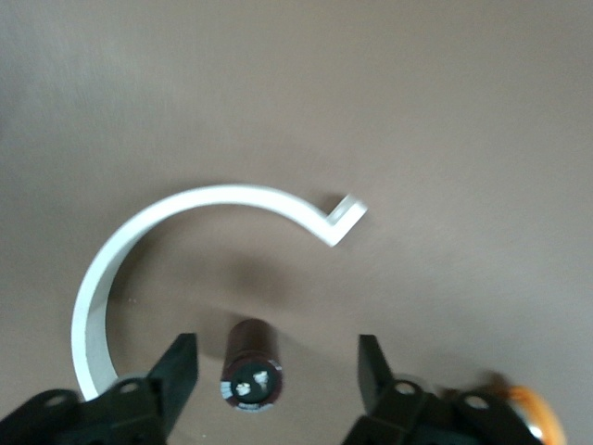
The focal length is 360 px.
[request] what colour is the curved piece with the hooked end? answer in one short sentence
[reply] the curved piece is white.
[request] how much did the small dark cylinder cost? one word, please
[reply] unknown
[request] Say the depth of the capacitor at column 252, row 364. Measure in mm.
[reply] ~163 mm
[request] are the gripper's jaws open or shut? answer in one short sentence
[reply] the jaws are open.
